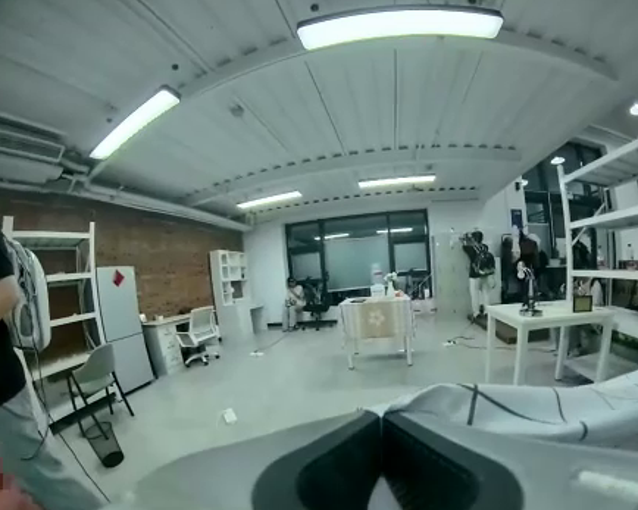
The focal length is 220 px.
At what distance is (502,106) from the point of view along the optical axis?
5.551ft

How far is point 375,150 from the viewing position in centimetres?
301.5

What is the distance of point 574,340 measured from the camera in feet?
4.210

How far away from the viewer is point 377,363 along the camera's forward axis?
234.9cm

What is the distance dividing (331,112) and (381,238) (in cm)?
302.8

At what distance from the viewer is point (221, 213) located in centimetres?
500.1

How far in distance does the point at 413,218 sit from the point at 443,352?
3126 mm

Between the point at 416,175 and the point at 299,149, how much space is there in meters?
1.708

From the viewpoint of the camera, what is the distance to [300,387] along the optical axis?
2.030 metres

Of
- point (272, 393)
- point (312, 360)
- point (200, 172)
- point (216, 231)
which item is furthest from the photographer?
point (216, 231)

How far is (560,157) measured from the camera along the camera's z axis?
11.400 ft

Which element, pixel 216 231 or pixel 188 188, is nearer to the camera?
pixel 188 188

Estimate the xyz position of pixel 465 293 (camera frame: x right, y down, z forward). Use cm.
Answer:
(293.7, 70.6, 378.3)

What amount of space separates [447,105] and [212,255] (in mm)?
4689

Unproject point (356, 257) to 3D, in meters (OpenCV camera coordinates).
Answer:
(0.824, 0.055, 4.905)

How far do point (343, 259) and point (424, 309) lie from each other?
2137 millimetres

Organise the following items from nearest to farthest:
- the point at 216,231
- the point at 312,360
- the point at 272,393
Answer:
the point at 272,393
the point at 312,360
the point at 216,231

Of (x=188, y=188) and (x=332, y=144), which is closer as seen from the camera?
(x=332, y=144)

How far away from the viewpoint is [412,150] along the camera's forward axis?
2.883 metres

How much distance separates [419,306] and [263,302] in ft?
12.050

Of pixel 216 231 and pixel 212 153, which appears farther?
pixel 216 231

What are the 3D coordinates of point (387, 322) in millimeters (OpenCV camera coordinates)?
(714, 716, 2189)

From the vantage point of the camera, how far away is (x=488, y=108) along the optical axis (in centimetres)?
178.6
